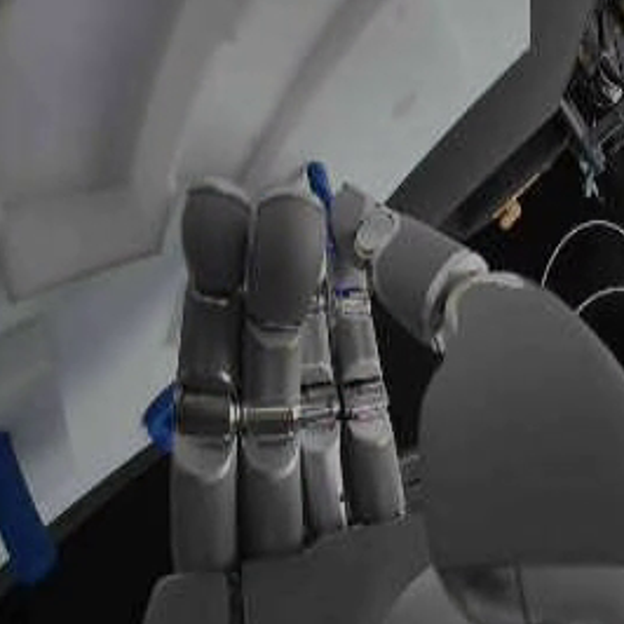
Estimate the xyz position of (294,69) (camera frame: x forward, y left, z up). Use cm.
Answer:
(8.7, 0.8, 5.9)

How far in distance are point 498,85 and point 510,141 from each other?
0.269m

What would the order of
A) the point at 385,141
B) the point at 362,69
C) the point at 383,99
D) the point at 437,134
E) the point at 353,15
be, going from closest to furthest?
the point at 353,15 → the point at 362,69 → the point at 383,99 → the point at 385,141 → the point at 437,134

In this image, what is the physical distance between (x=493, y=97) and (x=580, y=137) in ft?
3.156

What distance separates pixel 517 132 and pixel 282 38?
0.458 m

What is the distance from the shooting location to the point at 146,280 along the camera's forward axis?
4.75 inches

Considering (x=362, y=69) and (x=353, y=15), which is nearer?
(x=353, y=15)

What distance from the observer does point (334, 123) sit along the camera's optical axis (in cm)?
12.0

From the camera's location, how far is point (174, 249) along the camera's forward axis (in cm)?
12.0

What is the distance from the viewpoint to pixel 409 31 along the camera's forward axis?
0.098 metres

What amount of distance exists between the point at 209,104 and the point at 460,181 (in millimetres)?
438

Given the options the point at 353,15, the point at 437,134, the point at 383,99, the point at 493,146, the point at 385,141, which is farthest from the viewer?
the point at 493,146

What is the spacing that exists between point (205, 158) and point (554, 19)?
24.1 cm

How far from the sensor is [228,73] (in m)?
0.076

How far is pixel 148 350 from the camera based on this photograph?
0.534 feet

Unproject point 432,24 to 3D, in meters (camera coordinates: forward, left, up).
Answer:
(0.100, -0.041, 0.093)

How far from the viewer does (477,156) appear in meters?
0.344

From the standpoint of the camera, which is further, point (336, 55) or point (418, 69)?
point (418, 69)

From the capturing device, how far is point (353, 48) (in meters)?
0.092

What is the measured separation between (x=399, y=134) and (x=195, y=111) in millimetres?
125

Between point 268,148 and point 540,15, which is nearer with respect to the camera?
point 268,148

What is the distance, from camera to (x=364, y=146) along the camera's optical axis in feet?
0.499

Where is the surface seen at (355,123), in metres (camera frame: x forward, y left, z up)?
(0.129, -0.016, 0.067)
